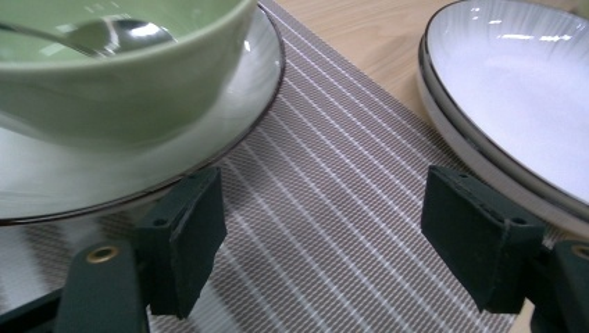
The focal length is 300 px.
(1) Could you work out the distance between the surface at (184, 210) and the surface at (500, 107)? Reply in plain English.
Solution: My estimate is 7.8 inches.
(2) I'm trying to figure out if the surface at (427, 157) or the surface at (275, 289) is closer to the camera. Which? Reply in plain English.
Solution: The surface at (275, 289) is closest.
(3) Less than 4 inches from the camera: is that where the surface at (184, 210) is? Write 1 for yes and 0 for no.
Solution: 1
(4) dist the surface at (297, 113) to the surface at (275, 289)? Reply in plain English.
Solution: 3.9 inches
